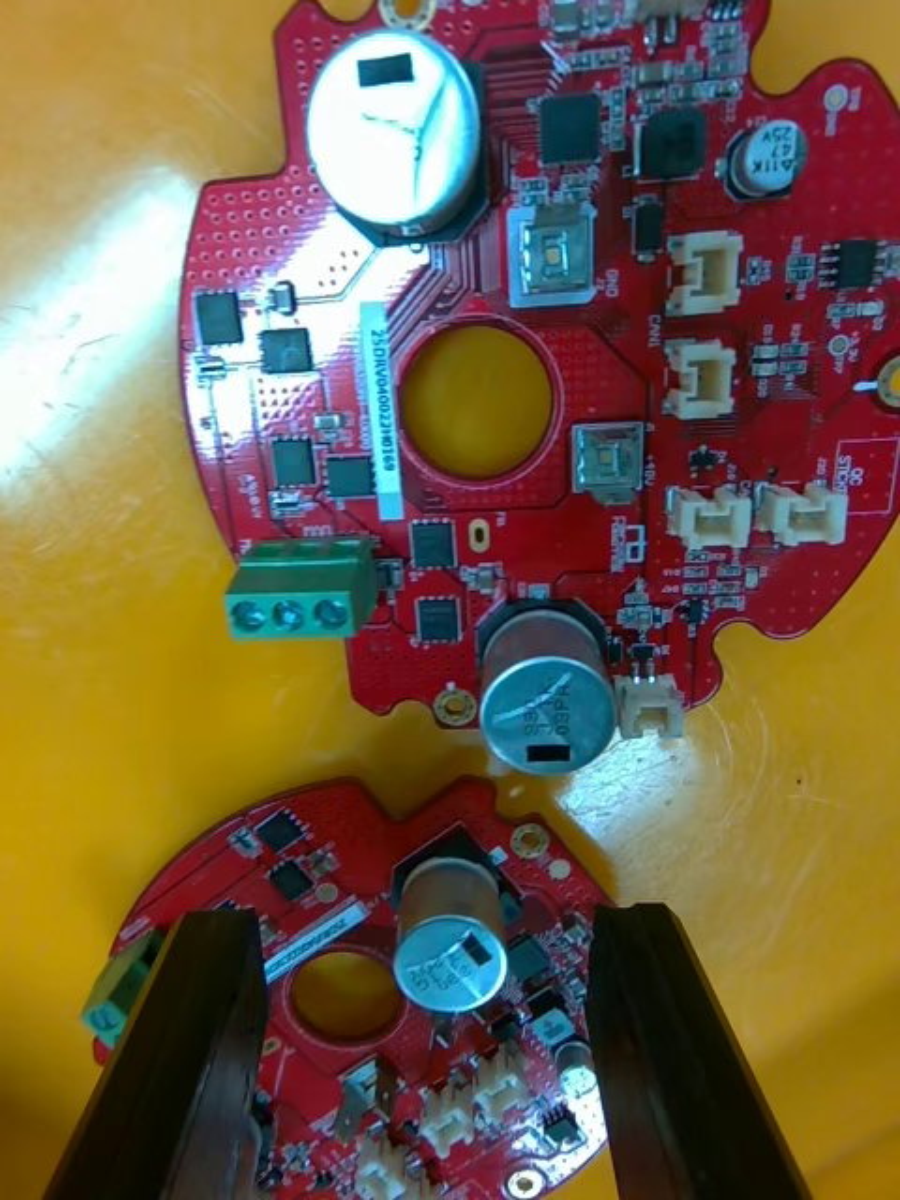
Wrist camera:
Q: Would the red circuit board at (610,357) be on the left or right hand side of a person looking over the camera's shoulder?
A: right
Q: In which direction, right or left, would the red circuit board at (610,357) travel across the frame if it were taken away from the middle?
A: right
